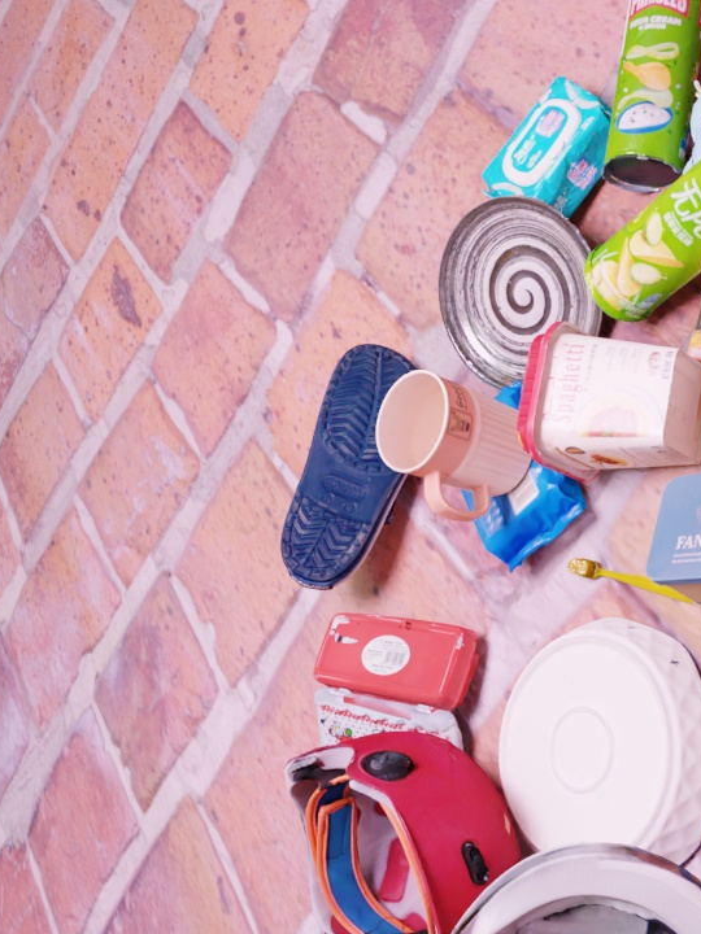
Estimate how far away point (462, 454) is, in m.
0.927
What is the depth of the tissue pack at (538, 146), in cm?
107.7
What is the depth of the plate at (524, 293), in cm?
106.0
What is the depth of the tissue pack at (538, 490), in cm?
103.3
